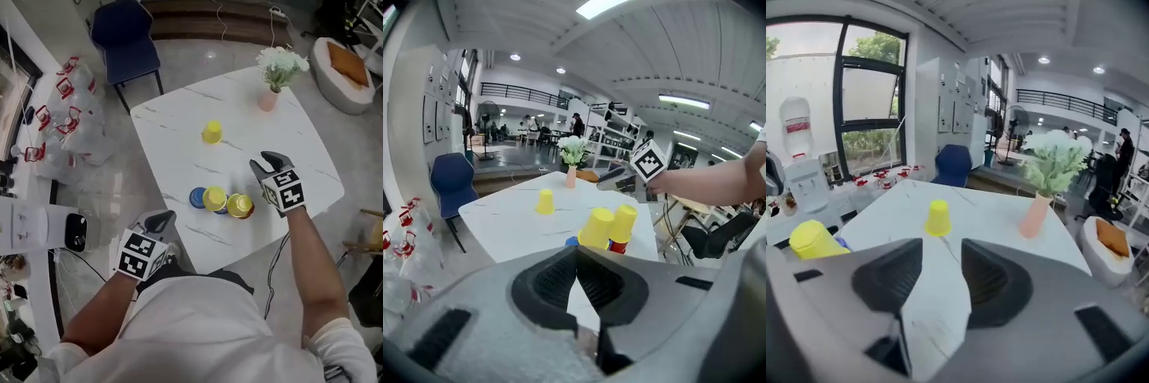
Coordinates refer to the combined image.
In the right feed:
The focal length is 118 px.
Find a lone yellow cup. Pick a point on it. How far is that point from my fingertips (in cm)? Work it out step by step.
Where the fingertips would meet: pixel (933, 235), depth ~ 10.7 cm
Lone yellow cup: pixel (938, 217), depth ~ 28.0 cm
Forward = object depth - fingertip depth = 28.0 - 10.7 = 17.3 cm
Right of the fingertips ~ 0.2 cm
Down from the fingertips ~ 3.9 cm
Straight-line distance = sqrt(forward**2 + right**2 + down**2) = sqrt(17.3**2 + 0.2**2 + 3.9**2) = 17.7 cm
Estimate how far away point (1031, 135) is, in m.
0.259
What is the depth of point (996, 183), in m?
2.025
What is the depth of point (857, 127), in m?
1.252
